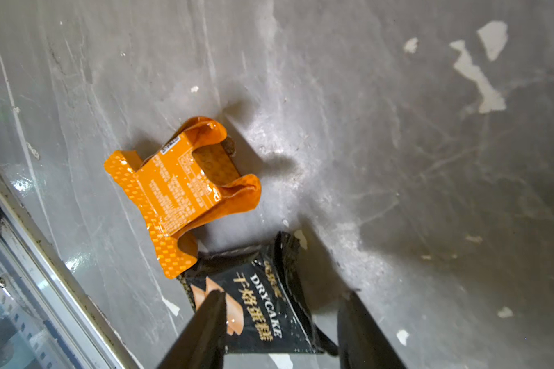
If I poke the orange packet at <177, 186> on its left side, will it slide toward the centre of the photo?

Yes

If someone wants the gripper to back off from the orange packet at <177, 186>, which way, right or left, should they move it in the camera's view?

Right

